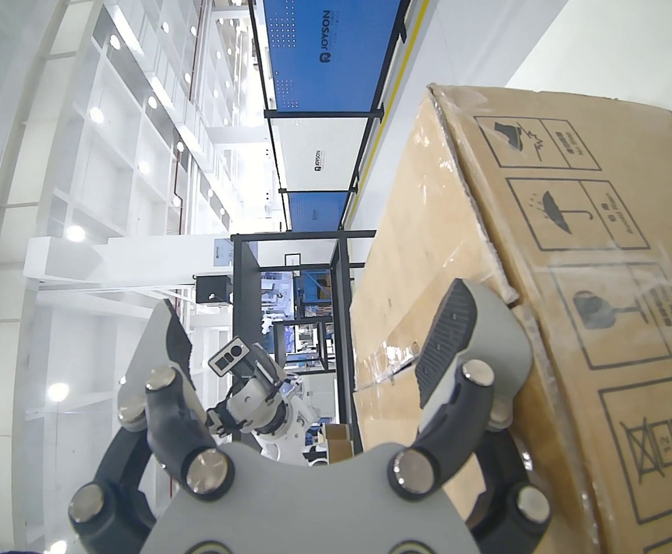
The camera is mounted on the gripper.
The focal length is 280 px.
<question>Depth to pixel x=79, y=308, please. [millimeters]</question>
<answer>Roughly 3110 millimeters.</answer>
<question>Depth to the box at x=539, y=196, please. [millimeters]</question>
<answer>Roughly 96 millimeters.</answer>
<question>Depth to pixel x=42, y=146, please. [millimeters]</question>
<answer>Roughly 2466 millimeters.</answer>
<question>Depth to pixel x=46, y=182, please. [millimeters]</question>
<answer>Roughly 2449 millimeters.</answer>
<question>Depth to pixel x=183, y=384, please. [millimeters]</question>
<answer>Roughly 77 millimeters.</answer>
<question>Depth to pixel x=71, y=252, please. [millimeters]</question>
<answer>Roughly 2594 millimeters.</answer>
